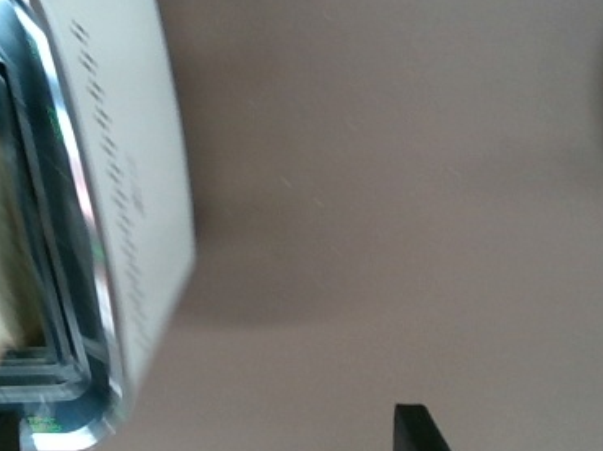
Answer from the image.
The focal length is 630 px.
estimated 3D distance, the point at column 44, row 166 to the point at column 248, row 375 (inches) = 11.8
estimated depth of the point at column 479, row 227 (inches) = 17.8
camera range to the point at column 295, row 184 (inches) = 17.5
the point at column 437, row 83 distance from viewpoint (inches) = 16.3
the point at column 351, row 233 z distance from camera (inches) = 18.0
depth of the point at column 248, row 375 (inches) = 20.1
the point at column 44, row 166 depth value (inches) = 10.0
